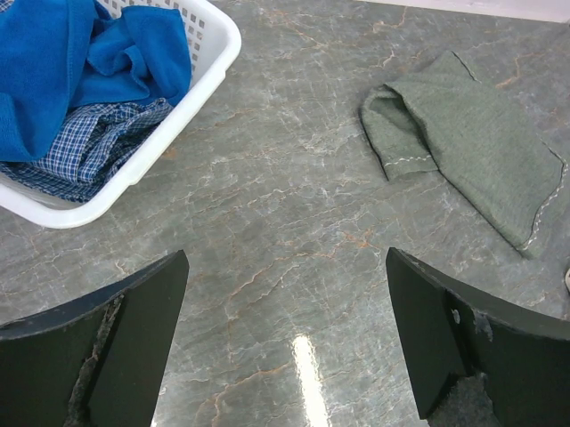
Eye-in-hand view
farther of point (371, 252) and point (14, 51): Point (371, 252).
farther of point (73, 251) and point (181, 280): Point (73, 251).
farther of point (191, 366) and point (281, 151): Point (281, 151).
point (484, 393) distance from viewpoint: 7.5 cm.
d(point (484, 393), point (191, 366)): 32.1 cm.
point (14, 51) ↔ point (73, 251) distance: 18.8 cm.
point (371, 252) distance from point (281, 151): 17.0 cm.
